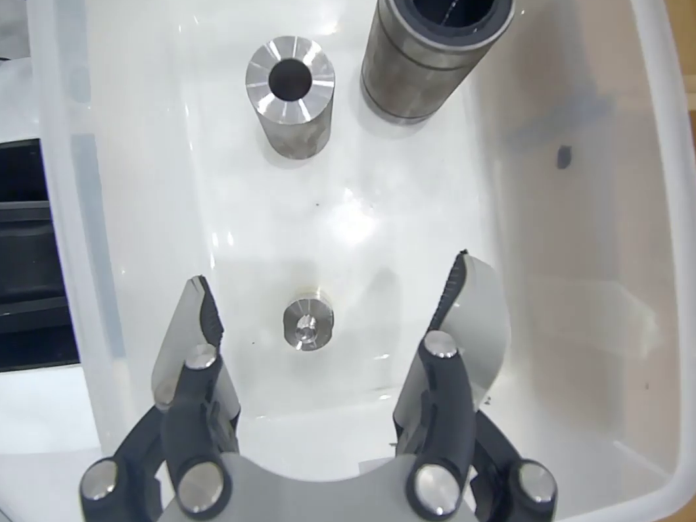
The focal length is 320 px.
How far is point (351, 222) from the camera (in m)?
0.184
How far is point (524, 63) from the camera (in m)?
0.142
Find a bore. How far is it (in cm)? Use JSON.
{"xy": [290, 79], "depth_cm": 13.5}
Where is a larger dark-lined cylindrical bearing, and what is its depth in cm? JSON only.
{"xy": [434, 37], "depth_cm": 11.0}
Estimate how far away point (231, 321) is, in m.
0.186
